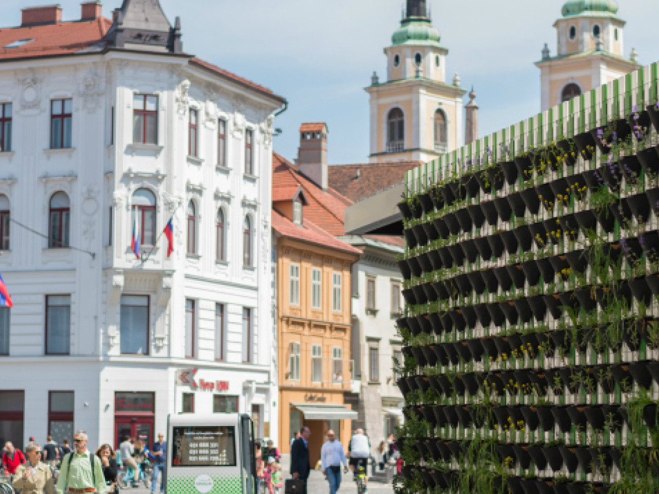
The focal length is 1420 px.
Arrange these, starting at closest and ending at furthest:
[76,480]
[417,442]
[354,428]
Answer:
[417,442], [76,480], [354,428]

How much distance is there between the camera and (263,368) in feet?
186

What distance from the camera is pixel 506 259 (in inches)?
420

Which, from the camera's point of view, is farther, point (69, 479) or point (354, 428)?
point (354, 428)

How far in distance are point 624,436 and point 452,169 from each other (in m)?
3.98

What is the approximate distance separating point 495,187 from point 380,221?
3903mm

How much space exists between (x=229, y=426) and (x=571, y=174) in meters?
13.5

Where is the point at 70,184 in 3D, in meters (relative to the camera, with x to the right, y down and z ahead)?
(-9.35, -2.27, 51.09)

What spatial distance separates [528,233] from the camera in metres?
10.3

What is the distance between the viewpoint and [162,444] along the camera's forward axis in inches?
1747

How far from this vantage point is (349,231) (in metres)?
16.0

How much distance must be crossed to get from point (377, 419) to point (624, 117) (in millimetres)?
60094

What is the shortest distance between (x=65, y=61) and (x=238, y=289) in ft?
36.4

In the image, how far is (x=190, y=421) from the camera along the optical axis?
22.3m

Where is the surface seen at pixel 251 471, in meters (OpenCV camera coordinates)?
(-1.28, 3.65, 23.12)

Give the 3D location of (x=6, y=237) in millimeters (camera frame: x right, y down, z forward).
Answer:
(-11833, -339, 51767)

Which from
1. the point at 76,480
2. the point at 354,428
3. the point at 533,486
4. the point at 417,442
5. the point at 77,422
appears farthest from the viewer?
the point at 354,428

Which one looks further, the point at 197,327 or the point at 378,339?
the point at 378,339

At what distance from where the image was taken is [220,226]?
54082 mm

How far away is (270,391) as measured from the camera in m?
57.4

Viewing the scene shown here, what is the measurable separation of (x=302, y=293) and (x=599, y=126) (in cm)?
5352

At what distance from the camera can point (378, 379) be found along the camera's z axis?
68.9m

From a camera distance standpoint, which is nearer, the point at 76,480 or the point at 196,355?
the point at 76,480
